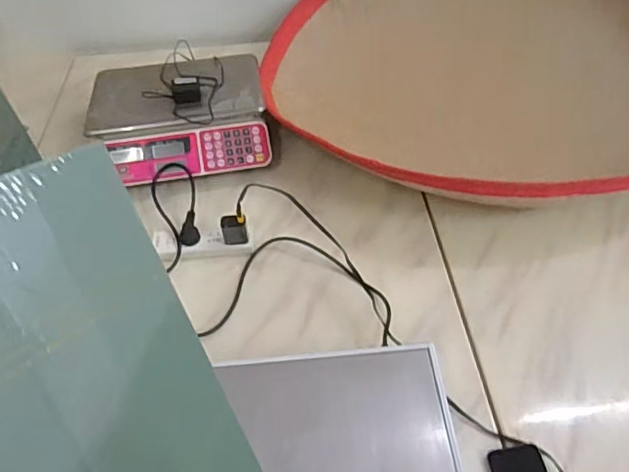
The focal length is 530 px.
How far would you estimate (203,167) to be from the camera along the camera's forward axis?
39.92 inches

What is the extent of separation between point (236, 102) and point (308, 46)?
1.069 feet

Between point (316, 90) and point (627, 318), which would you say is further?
point (316, 90)

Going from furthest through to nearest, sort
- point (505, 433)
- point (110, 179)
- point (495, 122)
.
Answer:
point (495, 122)
point (505, 433)
point (110, 179)

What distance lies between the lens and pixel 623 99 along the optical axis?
1033 mm

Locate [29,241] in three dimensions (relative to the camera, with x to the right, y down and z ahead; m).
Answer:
(-0.099, 0.001, 0.189)

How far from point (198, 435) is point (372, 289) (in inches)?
25.32

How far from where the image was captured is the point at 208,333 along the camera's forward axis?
0.849 metres

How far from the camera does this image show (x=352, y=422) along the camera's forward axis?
616 mm

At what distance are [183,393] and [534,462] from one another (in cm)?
62.2

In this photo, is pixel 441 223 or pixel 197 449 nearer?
pixel 197 449

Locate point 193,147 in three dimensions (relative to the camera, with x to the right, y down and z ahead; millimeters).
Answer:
(-230, -172, 1007)

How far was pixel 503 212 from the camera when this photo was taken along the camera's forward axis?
0.948 meters

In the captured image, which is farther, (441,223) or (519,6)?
(519,6)

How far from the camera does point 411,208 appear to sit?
978mm

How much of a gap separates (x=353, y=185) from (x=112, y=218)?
84.0cm

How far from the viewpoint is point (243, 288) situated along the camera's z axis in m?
0.894

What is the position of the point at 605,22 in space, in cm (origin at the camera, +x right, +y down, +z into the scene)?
(63.2, -46.3, 107.9)

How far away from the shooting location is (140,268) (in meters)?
0.218

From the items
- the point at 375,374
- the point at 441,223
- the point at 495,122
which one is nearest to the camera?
the point at 375,374

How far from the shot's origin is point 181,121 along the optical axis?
1013mm

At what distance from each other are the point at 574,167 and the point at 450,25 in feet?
1.609

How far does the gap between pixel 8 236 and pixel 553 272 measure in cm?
86.0
